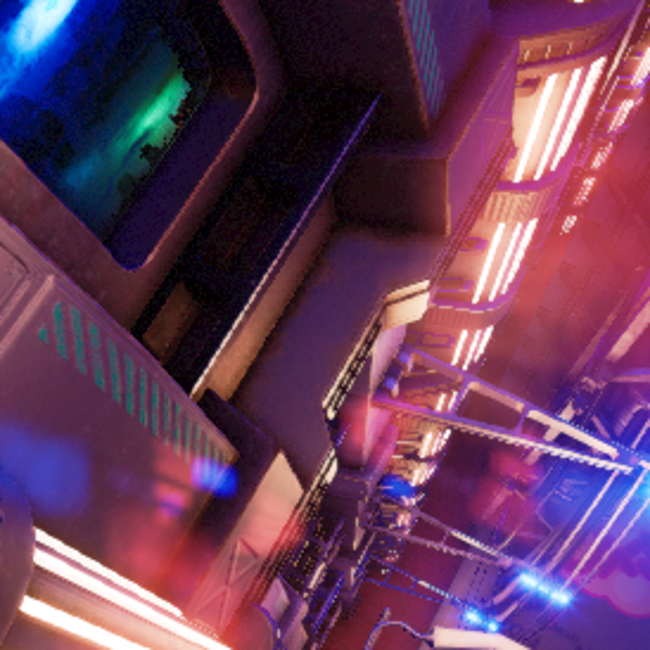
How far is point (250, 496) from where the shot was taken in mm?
2863

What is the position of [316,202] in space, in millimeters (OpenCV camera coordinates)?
(-36, -462, 3279)

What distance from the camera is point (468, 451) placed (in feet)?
80.5

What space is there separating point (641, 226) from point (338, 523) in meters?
7.64

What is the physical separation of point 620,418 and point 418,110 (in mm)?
10495

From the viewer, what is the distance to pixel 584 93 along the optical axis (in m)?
5.53

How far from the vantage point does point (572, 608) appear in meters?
20.2

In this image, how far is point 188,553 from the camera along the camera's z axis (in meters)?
2.78

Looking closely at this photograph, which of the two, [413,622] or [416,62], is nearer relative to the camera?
[416,62]

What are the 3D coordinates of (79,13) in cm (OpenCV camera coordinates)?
(-87, -105, 296)

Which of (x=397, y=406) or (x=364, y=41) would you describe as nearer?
(x=364, y=41)

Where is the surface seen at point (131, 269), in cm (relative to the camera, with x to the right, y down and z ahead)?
(-75, -19, 303)

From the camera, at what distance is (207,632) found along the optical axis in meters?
2.97

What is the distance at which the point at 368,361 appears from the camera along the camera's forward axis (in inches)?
233

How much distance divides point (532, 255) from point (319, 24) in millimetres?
19368

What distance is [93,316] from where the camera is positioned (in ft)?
7.41

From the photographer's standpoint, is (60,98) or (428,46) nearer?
(60,98)

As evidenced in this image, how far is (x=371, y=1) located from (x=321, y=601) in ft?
52.6

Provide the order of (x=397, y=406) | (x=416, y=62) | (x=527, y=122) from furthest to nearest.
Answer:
(x=397, y=406), (x=527, y=122), (x=416, y=62)

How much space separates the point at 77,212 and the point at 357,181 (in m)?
1.36

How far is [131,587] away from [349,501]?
7.71 metres

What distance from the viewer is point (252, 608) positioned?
127 inches

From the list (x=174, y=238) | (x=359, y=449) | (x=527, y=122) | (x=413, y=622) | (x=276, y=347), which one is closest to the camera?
(x=174, y=238)
